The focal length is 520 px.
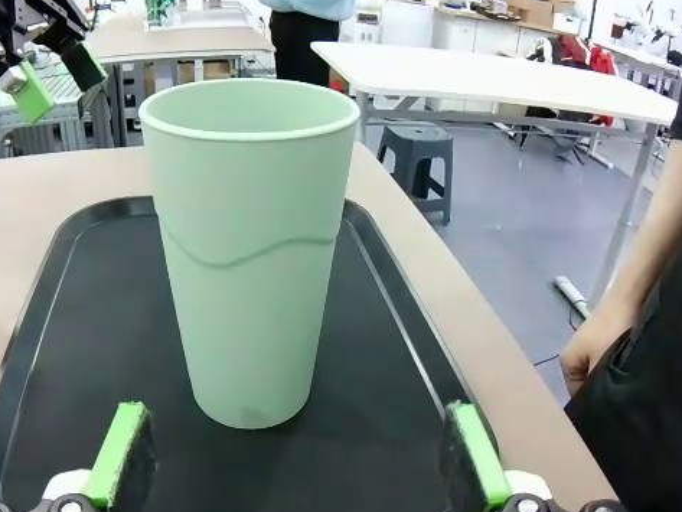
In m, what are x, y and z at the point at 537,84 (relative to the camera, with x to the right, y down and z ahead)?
(0.497, -0.429, 1.198)

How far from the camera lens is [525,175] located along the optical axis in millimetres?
3107

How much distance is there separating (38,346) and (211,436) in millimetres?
135

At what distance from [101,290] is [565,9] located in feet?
13.499

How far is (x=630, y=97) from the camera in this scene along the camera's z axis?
1.301m

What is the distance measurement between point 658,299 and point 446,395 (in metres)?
0.168

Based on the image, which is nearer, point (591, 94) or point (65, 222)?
point (65, 222)

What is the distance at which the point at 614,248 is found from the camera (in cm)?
174.2

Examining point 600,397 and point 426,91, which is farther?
point 426,91

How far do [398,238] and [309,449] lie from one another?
0.781 ft

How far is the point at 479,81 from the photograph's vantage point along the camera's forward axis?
1.114 metres

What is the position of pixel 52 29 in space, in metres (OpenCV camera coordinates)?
(-0.220, -0.178, 0.333)

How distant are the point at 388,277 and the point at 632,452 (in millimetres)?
210

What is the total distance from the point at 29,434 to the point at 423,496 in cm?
20.5

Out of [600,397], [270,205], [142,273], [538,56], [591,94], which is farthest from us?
[538,56]

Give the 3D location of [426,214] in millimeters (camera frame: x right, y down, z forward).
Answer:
(407, -199, 2456)

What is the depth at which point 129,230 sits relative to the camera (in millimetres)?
416

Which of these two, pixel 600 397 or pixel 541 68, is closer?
pixel 600 397

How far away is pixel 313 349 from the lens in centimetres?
25.4

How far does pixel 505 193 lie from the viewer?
2813 millimetres

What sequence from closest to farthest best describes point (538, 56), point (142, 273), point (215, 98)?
point (215, 98)
point (142, 273)
point (538, 56)

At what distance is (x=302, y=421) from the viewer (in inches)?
10.38

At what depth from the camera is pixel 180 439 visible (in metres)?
0.244
